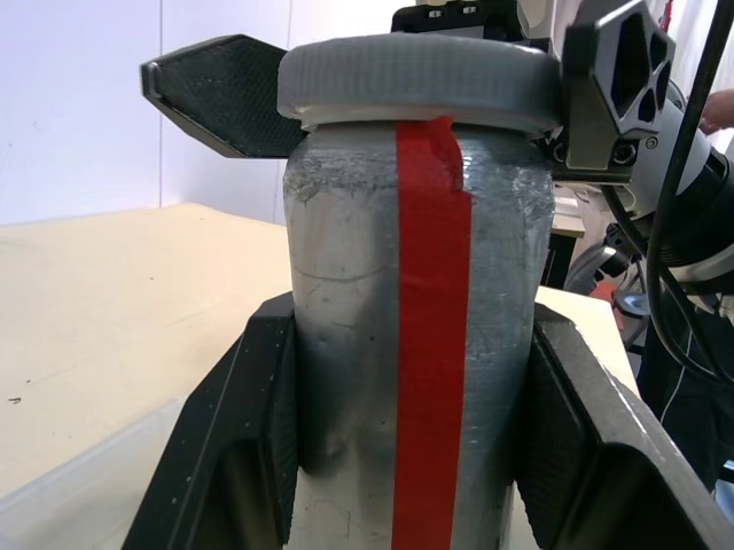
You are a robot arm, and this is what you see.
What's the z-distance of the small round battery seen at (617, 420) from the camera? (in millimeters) not in frame
In this image, is the spot at pixel (547, 317) over 40 mm away from the camera? Yes or no? yes
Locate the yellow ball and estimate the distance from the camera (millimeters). can't see any yellow ball
camera to the spot at pixel (506, 340) distance pls
(in millimeters) 67 mm
Give me the direct distance from the spot at pixel (690, 279) to the jar seen at (419, 332). (in millimeters) 254 mm
